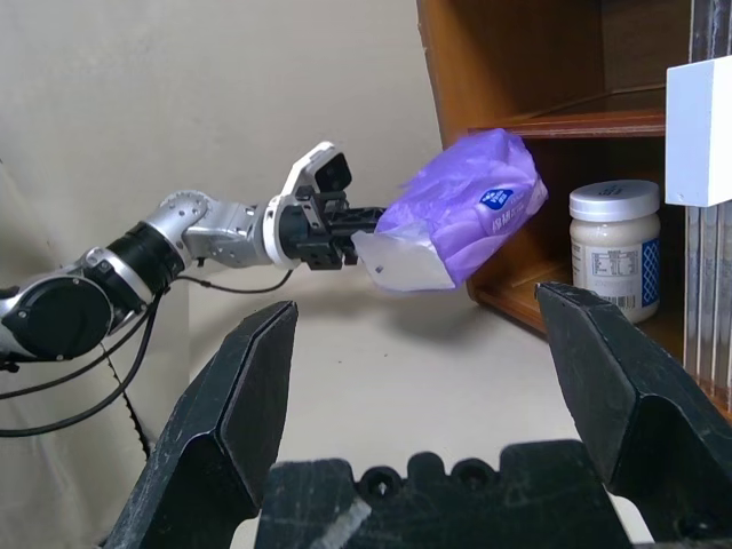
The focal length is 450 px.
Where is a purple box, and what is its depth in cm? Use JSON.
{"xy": [468, 206], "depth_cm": 30.8}
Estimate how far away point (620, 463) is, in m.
0.072
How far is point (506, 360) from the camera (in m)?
0.347
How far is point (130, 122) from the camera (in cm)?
84.3
